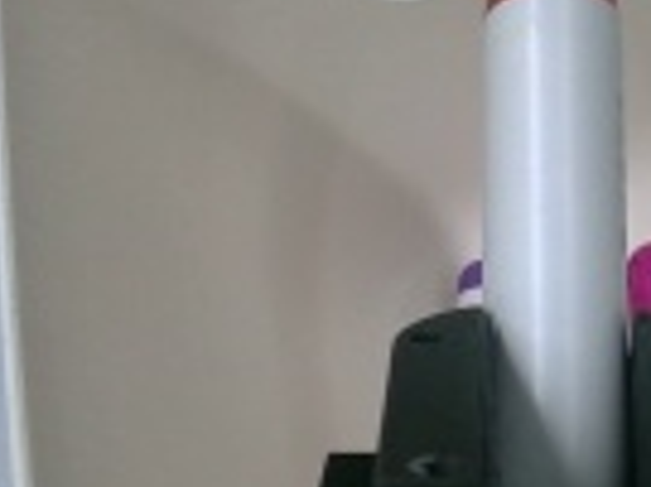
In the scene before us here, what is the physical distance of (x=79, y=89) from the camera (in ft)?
0.537

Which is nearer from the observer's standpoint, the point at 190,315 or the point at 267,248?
the point at 190,315

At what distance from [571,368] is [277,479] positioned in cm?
9.3

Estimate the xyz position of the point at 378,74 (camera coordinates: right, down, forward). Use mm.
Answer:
(12, -35, 225)

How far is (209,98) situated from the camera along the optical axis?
0.660ft

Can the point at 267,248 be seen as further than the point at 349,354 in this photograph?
No

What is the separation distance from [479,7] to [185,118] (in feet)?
0.212

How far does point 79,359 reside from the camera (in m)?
0.137

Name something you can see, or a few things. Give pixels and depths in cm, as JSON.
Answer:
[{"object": "bin", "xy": [156, 175], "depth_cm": 18.0}]

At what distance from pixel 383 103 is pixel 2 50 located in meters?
0.101

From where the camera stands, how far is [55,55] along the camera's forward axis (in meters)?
0.161

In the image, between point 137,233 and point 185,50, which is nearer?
point 137,233

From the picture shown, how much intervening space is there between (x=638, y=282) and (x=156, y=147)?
119 mm

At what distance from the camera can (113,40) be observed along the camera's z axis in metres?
0.178

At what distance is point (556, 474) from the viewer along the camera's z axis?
9.4 centimetres

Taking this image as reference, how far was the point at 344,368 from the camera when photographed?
23.6 centimetres

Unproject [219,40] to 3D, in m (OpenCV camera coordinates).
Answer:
(-0.019, -0.037, 0.201)

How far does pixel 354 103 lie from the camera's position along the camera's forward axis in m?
0.230
